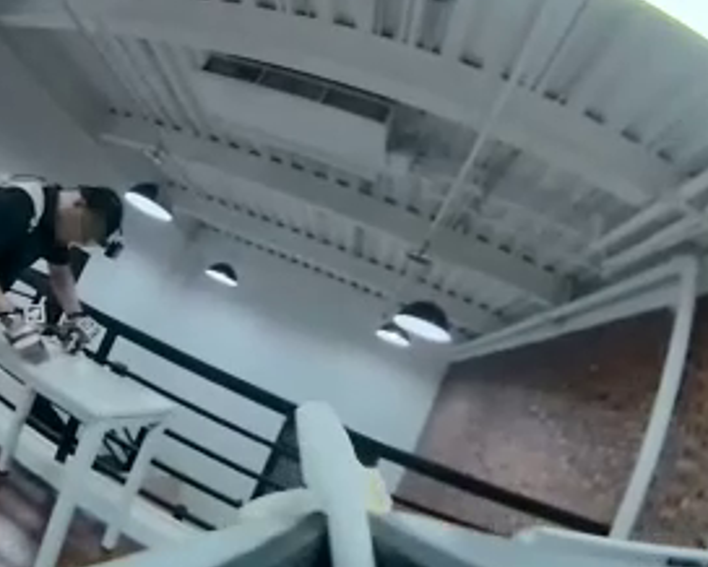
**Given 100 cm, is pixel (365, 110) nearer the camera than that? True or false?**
False.

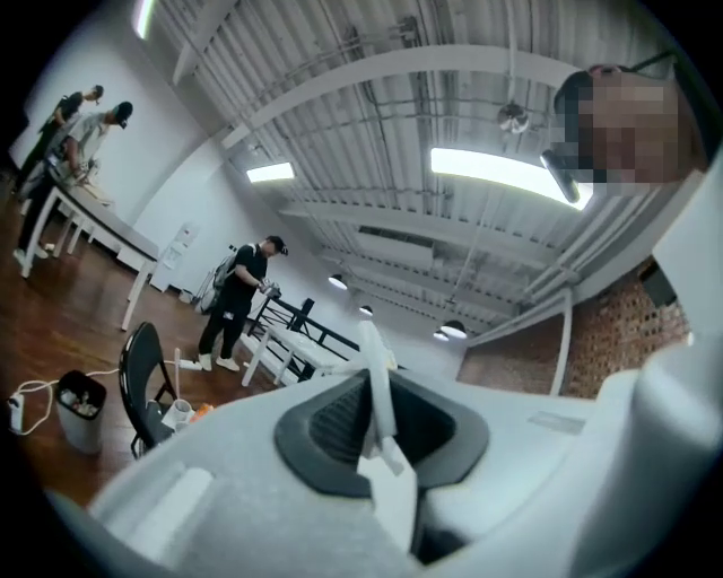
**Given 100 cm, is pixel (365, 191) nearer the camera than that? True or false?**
False.

